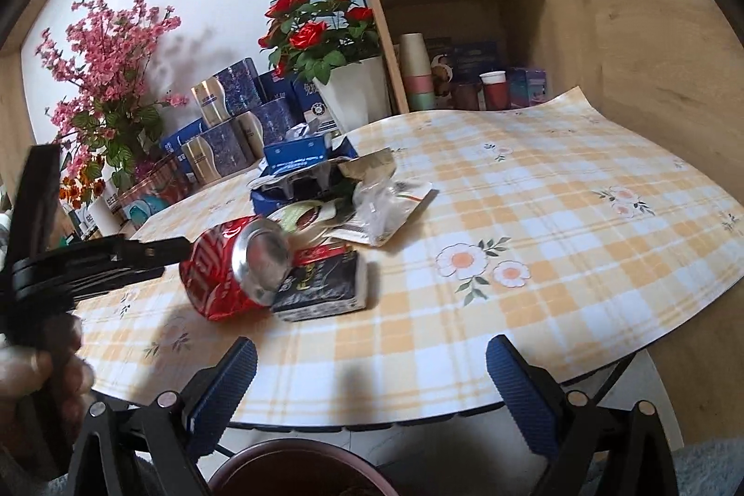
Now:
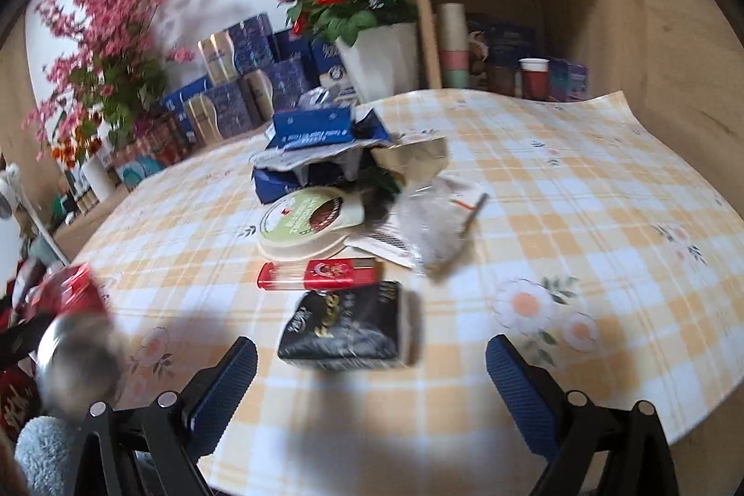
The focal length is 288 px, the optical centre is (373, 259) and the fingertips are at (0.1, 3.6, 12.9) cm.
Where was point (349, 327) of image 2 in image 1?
[321, 279]
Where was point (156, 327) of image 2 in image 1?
[175, 317]
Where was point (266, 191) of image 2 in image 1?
[262, 209]
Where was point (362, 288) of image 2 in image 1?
[331, 256]
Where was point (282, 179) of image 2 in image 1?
[274, 198]
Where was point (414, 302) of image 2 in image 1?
[373, 268]
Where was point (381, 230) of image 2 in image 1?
[349, 223]
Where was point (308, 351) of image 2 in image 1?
[292, 302]
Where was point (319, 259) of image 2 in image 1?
[304, 249]
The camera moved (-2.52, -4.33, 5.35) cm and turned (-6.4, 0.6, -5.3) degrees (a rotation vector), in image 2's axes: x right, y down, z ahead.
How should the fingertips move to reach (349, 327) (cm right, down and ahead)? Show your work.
Same point in image 1: (321, 279)
Lens distortion: small
With the camera's turn undone = (321, 279) rotated by (6.4, -0.6, 5.3) degrees = (318, 242)
Disparity in y = 242 − 327 = -85 px
Pixels from centre = 242 − 259 = -17 px
Depth = (focal length × move down − pixels from centre × move ahead) ÷ disparity = (288 × (-4.33) − (-17) × 5.35) ÷ (-85) = (-1247.04 − (-90.95)) ÷ (-85) = -1156.09 ÷ (-85) = 13.6 cm
Right of the camera = (x − centre x) × depth ÷ focal length = (349 − 373) × 13.6 ÷ 288 = -1.1 cm
Down from the camera = (y − centre y) × depth ÷ focal length = (327 − 259) × 13.6 ÷ 288 = 3.2 cm
Offset = (right, down, depth) − fingertips = (-1.1, 3.2, 13.6) − (0.1, 3.6, 12.9) = (-1.2, -0.4, 0.7) cm
Would closing now pinch that exact spot? maybe
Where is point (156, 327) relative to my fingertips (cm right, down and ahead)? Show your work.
Same point in image 1: (175, 317)
Lens distortion: too large to triangulate
Depth by eye ≈ 18.5 cm
Right of the camera ≈ -18.2 cm
Down from the camera ≈ 5.7 cm
Offset = (right, down, depth) − fingertips = (-18.2, 5.7, 18.5) − (0.1, 3.6, 12.9) = (-18.3, 2.1, 5.6) cm
Would closing now pinch that exact spot? no
